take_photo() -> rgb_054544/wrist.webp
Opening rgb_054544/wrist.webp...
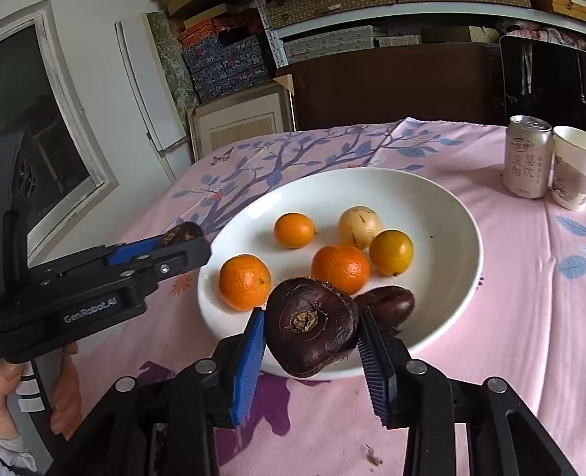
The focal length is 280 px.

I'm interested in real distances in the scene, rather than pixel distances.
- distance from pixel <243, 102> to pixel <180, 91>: 18.9 inches
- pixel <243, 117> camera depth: 48.2 inches
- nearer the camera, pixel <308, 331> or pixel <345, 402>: pixel <308, 331>
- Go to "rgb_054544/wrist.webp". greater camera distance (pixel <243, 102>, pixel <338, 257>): pixel <243, 102>
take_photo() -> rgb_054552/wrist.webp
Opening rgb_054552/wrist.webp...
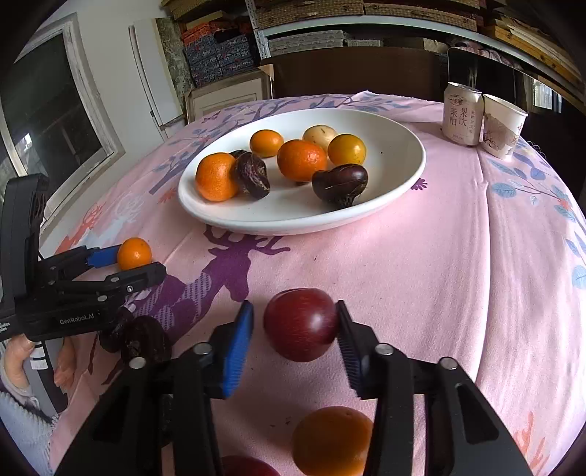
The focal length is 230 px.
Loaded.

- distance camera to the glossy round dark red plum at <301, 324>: 3.8 inches
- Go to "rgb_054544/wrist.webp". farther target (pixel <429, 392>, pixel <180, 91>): pixel <180, 91>
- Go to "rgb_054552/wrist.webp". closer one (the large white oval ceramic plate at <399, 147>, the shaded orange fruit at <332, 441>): the shaded orange fruit
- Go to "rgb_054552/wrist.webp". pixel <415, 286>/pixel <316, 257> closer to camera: pixel <415, 286>
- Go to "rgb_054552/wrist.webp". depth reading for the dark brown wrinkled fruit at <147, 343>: 4.4 inches
